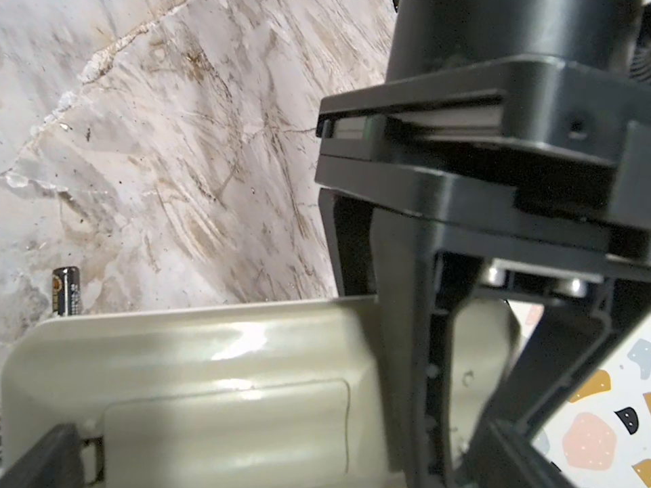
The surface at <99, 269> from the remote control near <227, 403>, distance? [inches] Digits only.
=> 4.8
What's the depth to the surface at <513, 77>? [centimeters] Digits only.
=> 7.1
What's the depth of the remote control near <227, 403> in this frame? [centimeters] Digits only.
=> 10.4
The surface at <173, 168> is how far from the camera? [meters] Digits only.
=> 0.247
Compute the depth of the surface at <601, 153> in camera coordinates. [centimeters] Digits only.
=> 7.4
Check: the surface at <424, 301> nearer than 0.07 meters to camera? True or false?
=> False
